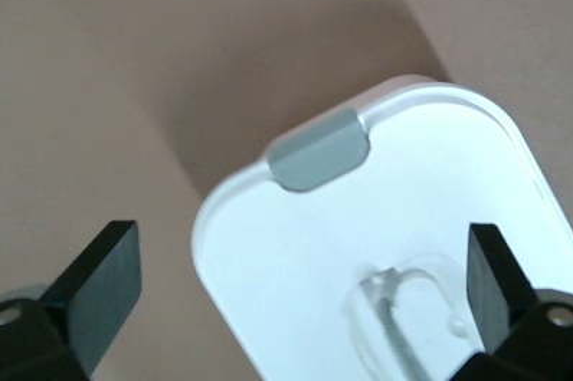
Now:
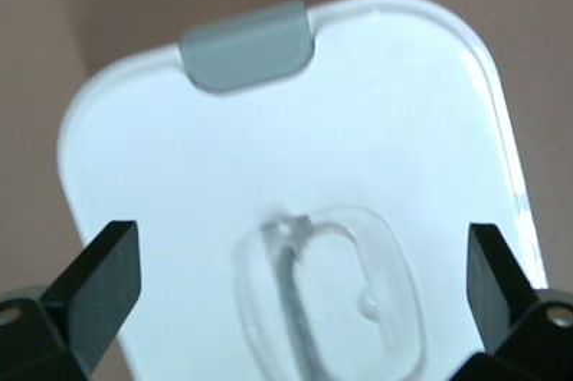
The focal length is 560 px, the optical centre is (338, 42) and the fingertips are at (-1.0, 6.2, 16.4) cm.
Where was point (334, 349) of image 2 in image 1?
[437, 365]
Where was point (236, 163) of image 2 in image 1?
[330, 239]
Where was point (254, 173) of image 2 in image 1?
[345, 244]
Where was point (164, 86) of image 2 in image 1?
[263, 194]
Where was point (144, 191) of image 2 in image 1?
[266, 276]
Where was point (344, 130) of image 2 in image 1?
[407, 198]
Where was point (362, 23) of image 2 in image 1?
[402, 115]
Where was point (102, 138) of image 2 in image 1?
[225, 243]
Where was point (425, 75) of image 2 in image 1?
[461, 144]
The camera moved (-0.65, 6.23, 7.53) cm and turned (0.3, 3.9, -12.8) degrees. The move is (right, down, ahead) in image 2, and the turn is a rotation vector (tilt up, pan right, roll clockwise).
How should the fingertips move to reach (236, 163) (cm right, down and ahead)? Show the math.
Same point in image 1: (330, 239)
Lens distortion: small
With the camera's turn undone = (330, 239) rotated by (-0.3, -3.9, 12.8) degrees = (248, 232)
Shift in y = 232 − 163 = 69 px
Pixels from centre = 232 − 42 = 190 px
Depth = (focal length × move down − pixels from centre × move ahead) ÷ shift = (560 × 6.23 − 190 × 7.53) ÷ 69 = (3488.8 − 1430.7) ÷ 69 = 2058.1 ÷ 69 = 29.8 cm
Right of the camera = (x − centre x) × depth ÷ focal length = (236 − 338) × 29.8 ÷ 560 = -5.4 cm
Down from the camera = (y − centre y) × depth ÷ focal length = (163 − 42) × 29.8 ÷ 560 = 6.4 cm
Offset = (right, down, depth) − fingertips = (-5.4, 6.4, 29.8) − (-1.0, 6.2, 16.4) = (-4.4, 0.2, 13.4) cm
Is that point where the fingertips would close? no
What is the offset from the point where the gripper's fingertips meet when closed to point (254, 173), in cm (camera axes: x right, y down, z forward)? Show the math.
Same point in image 1: (345, 244)
Lens distortion: small
With the camera's turn undone = (345, 244) rotated by (-0.3, -3.9, 12.8) degrees = (262, 240)
Shift in y = 240 − 173 = 67 px
Pixels from centre = 240 − 42 = 198 px
Depth = (focal length × move down − pixels from centre × move ahead) ÷ shift = (560 × 6.23 − 198 × 7.53) ÷ 67 = (3488.8 − 1490.94) ÷ 67 = 1997.86 ÷ 67 = 29.8 cm
Right of the camera = (x − centre x) × depth ÷ focal length = (254 − 338) × 29.8 ÷ 560 = -4.5 cm
Down from the camera = (y − centre y) × depth ÷ focal length = (173 − 42) × 29.8 ÷ 560 = 7.0 cm
Offset = (right, down, depth) − fingertips = (-4.5, 7.0, 29.8) − (-1.0, 6.2, 16.4) = (-3.5, 0.8, 13.4) cm
Is that point where the fingertips would close? no
